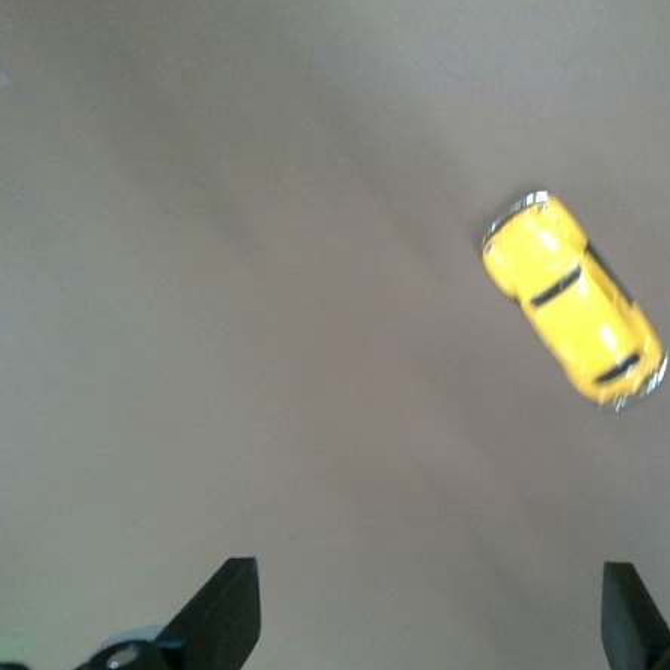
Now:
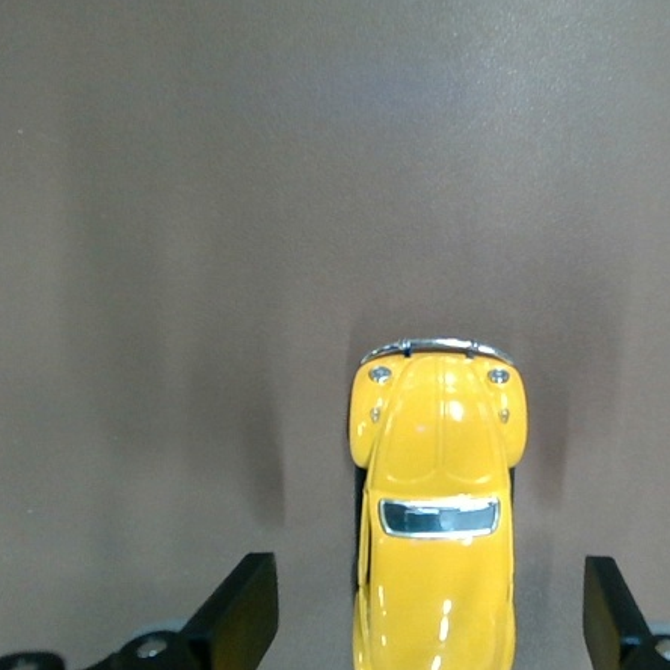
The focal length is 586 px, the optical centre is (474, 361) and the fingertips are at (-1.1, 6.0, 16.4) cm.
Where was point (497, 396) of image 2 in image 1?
[549, 216]
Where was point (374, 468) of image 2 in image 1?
[517, 288]
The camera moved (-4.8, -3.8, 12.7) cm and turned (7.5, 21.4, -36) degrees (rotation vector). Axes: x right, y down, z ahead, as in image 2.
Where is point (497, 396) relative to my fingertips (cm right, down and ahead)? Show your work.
Match in image 1: (549, 216)
Lens distortion: small
Without the rotation = (549, 216) rotated by (-7.5, -21.4, 36) degrees = (389, 295)
Shift in x = 389 - 497 = -108 px
Pixels from centre = 389 - 474 = -85 px
Depth = (focal length · move right - pixels from centre · move ahead) / shift = (586 · (-4.8) - (-85) · 12.7) / (-108) = (-2812.8 - (-1079.5)) / (-108) = -1733.3 / (-108) = 16.0 cm
Right of the camera = (x - centre x) · depth / focal length = (497 - 474) · 16.0 / 586 = 0.6 cm
Down from the camera = (y - centre y) · depth / focal length = (396 - 361) · 16.0 / 586 = 1.0 cm
Offset = (right, down, depth) - fingertips = (0.6, 1.0, 16.0) - (-1.1, 6.0, 16.4) = (1.7, -5.0, -0.4) cm
Between the fingers? no
